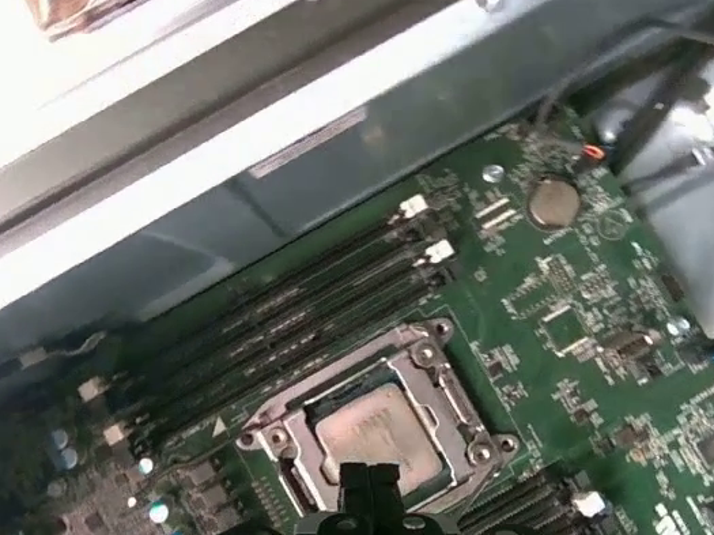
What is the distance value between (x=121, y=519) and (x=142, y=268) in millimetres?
123

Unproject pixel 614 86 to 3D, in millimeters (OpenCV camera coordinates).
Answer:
(117, -82, 251)

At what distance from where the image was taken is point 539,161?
0.769ft

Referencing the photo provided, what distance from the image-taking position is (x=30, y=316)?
0.147 meters

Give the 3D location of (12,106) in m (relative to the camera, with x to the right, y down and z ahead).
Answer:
(-0.168, -0.078, 0.255)

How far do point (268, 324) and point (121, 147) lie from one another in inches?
5.97

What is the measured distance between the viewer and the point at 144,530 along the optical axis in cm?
22.0

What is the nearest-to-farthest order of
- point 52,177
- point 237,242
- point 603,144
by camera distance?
point 52,177, point 237,242, point 603,144

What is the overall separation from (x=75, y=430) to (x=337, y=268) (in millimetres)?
131

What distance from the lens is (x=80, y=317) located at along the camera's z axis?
0.592 feet

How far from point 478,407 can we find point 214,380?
0.111 m

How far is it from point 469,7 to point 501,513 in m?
0.202

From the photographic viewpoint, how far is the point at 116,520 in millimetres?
220

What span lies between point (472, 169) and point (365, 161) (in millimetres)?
75

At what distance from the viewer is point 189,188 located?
0.264 feet

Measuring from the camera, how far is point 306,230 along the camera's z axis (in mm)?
226

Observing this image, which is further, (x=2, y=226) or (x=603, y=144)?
(x=603, y=144)

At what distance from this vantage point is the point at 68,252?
0.079 metres

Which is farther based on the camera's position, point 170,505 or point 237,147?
point 170,505

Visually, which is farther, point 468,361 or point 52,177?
point 468,361

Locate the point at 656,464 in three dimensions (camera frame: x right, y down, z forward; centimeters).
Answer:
(12.5, 8.3, 22.8)

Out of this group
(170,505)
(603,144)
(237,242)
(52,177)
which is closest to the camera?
(52,177)

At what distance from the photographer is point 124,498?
0.221 meters
